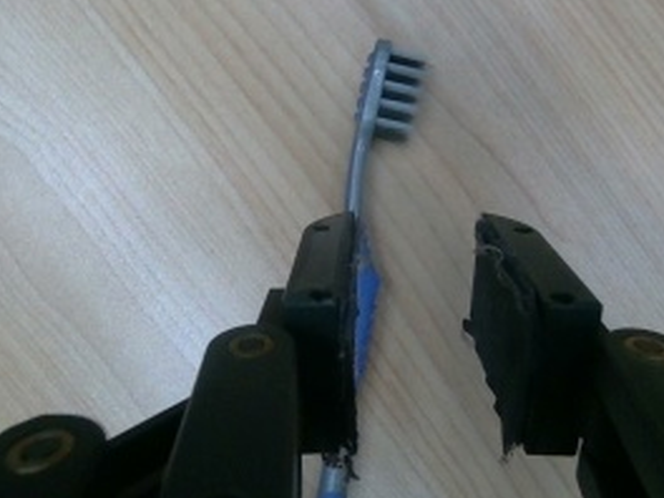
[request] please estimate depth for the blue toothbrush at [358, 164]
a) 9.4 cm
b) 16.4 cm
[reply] b)
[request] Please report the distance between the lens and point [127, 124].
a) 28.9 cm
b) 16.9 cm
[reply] b)
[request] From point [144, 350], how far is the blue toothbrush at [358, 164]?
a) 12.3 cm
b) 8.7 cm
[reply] b)
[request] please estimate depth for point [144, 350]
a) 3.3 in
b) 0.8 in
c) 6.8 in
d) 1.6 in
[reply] c)
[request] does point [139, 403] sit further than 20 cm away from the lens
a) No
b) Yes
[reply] a)
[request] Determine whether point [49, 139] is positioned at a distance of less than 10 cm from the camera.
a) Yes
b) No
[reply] b)
